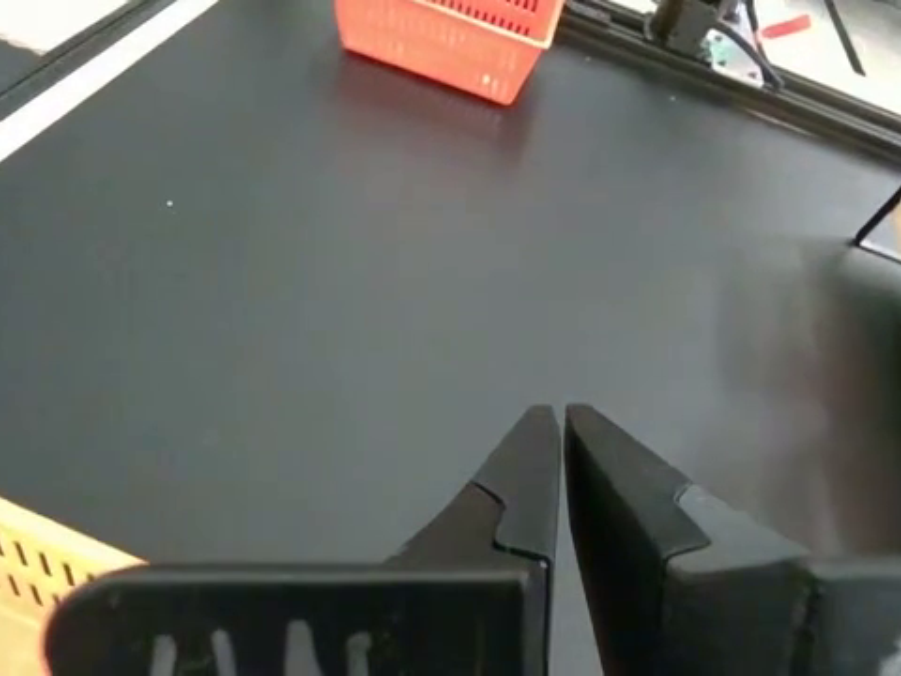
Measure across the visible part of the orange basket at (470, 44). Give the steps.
Actual size ≈ 12.9 cm
Edge pixels: (359, 52), (541, 52)
Size in the image = 541 − 359 = 182 px
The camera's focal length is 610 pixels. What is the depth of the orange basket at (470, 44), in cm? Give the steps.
Depth = focal length × actual size / size in the image = 610 × 12.9 / 182 = 43.2 cm
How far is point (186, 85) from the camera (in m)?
0.361
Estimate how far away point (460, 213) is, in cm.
35.9
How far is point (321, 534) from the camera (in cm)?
23.5
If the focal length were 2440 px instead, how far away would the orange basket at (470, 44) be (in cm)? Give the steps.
Depth = focal length × actual size / size in the image = 2440 × 12.9 / 182 = 172.9 cm
